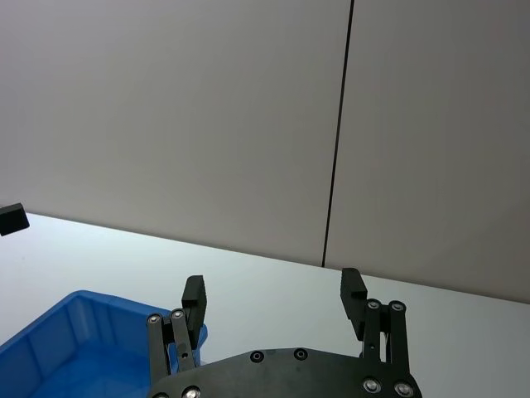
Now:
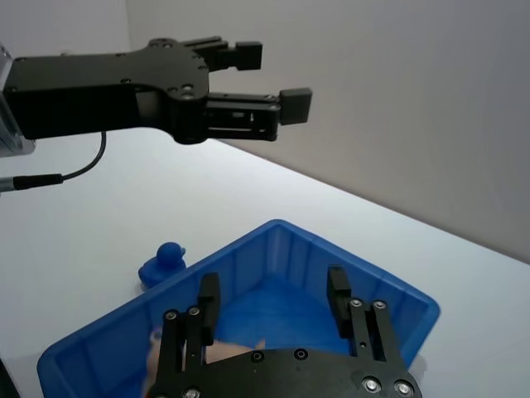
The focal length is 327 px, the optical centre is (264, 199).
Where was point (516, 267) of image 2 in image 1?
[297, 270]
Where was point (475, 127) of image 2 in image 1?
[244, 171]
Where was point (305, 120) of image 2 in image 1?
[28, 226]
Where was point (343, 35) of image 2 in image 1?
[129, 109]
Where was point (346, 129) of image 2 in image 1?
[154, 186]
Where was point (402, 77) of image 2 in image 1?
[184, 139]
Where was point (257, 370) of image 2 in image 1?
on the gripper
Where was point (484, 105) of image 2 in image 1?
[244, 155]
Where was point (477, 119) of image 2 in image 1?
[243, 166]
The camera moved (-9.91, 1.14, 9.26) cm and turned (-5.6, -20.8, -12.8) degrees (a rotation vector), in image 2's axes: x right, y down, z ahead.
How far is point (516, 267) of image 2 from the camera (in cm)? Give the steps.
In image 1: (297, 270)
Lens distortion: small
With the camera's turn undone = (297, 270) rotated by (5.6, 20.8, 12.8) degrees = (409, 262)
Parallax in x = 409 − 516 = -107 px
Pixels from centre = 409 − 264 = 145 px
Depth = (focal length × move right − pixels from centre × move ahead) / parallax = (327 × (-9.91) − 145 × 9.26) / (-107) = (-3240.57 − 1342.7) / (-107) = -4583.27 / (-107) = 42.8 cm
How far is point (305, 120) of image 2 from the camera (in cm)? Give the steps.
In image 1: (28, 226)
Lens distortion: small
With the camera's turn undone = (28, 226) rotated by (5.6, 20.8, 12.8) degrees = (178, 160)
Parallax in x = 178 − 305 = -127 px
Pixels from centre = 178 − 264 = -86 px
Depth = (focal length × move right − pixels from centre × move ahead) / parallax = (327 × (-9.91) − (-86) × 9.26) / (-127) = (-3240.57 − (-796.36)) / (-127) = -2444.21 / (-127) = 19.2 cm
